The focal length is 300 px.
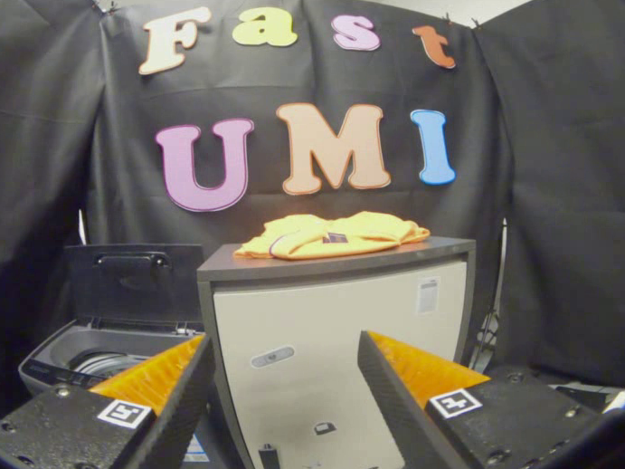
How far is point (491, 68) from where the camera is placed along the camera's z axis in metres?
1.021

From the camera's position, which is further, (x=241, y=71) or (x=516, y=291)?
(x=516, y=291)

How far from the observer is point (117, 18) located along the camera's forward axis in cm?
63.1

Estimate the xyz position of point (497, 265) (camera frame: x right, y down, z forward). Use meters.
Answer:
(0.815, 0.170, 1.124)

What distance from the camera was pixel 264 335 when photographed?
1.140 feet

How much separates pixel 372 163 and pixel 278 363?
0.758 metres

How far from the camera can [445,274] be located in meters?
0.392

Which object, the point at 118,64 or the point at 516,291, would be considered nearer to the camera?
the point at 118,64

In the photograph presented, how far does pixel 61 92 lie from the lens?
51.6 centimetres

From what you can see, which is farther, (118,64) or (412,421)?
(118,64)

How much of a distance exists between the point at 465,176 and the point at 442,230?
0.258 m

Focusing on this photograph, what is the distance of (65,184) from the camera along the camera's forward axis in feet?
1.951

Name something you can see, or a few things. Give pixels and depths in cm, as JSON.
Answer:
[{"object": "washing machine", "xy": [113, 349], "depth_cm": 55.7}, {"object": "pale cabinet", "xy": [335, 367], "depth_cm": 37.8}, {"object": "clothes", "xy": [332, 234], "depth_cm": 42.5}]

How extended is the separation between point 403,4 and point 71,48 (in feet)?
4.826

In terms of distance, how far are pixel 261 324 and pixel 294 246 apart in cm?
12.0

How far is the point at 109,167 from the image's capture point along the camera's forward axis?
2.426 ft

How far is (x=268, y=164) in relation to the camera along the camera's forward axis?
0.851 m

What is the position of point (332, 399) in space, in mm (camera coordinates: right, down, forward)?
(36, 293, 391)
